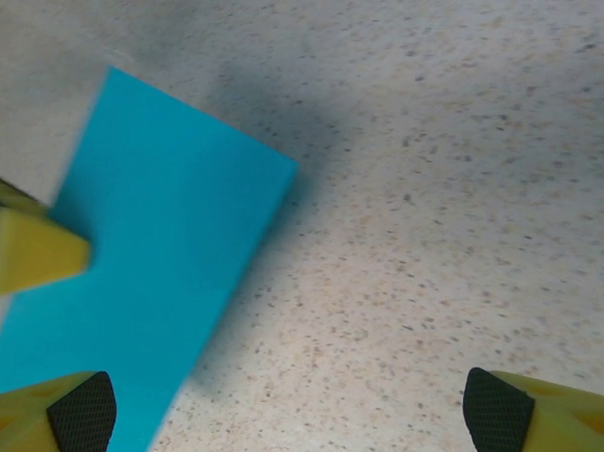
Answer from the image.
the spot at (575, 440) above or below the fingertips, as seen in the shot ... Below
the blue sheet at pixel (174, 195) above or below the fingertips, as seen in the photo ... Above
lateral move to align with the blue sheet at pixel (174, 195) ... Left by 5 cm
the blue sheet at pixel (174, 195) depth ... 18 cm
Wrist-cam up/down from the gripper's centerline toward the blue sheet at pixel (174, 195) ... Up
